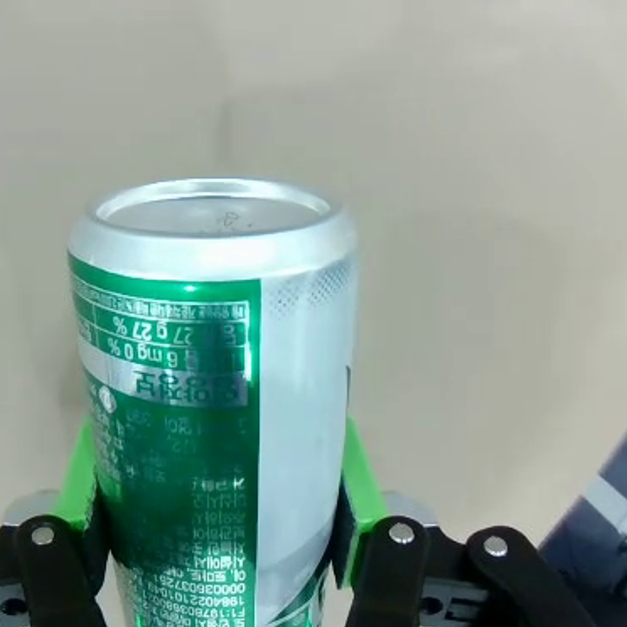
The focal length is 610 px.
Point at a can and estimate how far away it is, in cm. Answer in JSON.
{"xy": [214, 284], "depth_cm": 9.0}
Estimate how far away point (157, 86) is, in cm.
18.0
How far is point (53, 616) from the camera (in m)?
0.08
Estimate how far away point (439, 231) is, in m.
0.21
